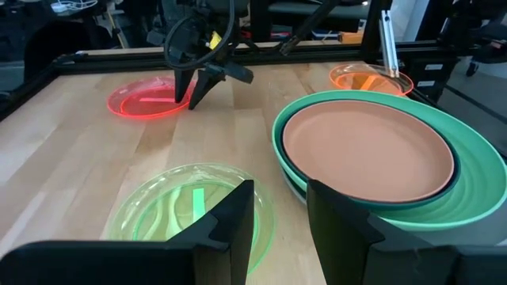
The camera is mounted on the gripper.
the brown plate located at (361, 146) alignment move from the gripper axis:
right by 12.6 cm, then down by 5.9 cm
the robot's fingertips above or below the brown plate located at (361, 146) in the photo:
below
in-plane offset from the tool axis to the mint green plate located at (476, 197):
right by 21.2 cm, then down by 8.2 cm
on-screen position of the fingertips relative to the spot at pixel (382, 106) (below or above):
below
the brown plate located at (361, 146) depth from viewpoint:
33.0 cm
